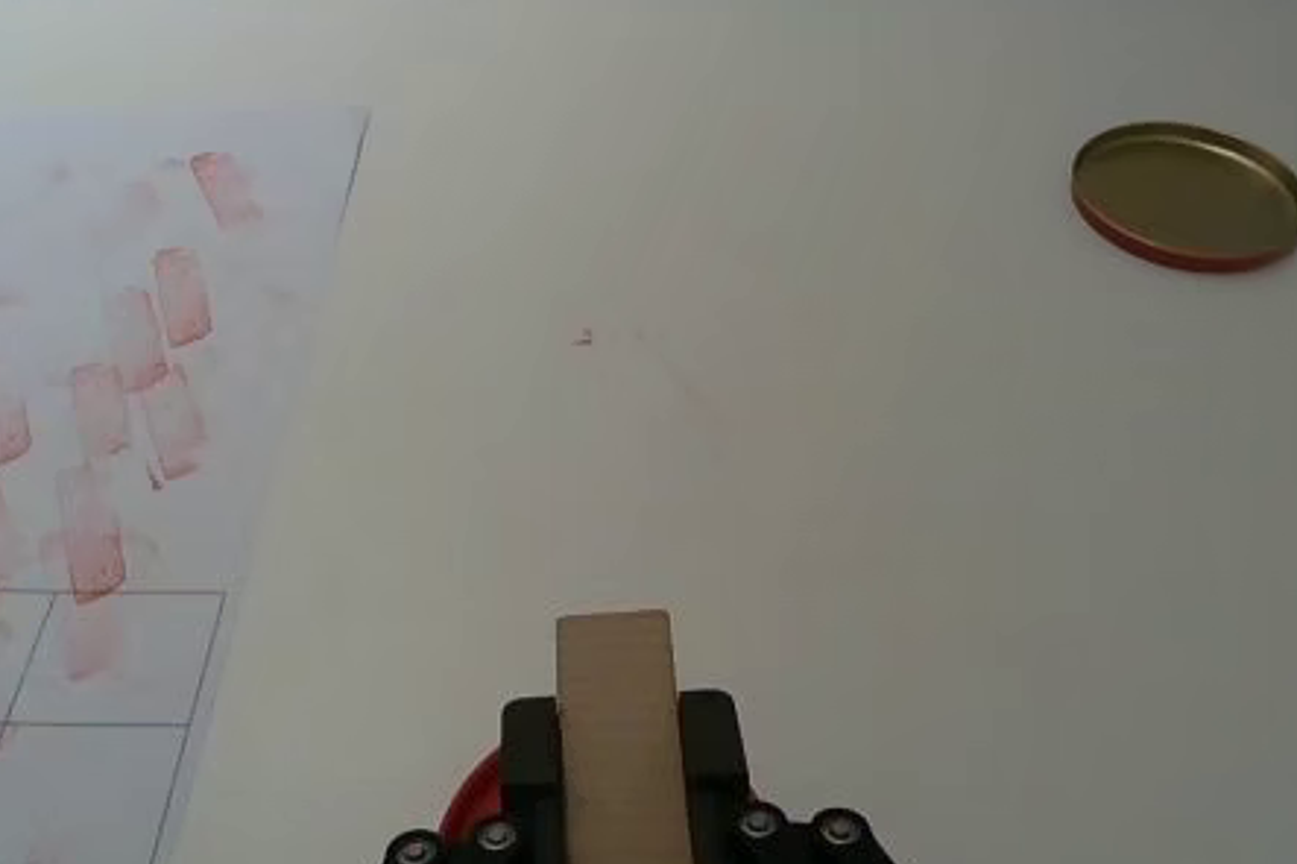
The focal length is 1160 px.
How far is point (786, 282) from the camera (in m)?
0.320
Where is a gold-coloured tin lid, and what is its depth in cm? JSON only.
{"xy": [1193, 197], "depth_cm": 33.3}
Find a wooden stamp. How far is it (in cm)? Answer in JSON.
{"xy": [619, 713], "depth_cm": 16.4}
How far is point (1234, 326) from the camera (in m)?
0.306
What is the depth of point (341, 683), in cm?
25.2
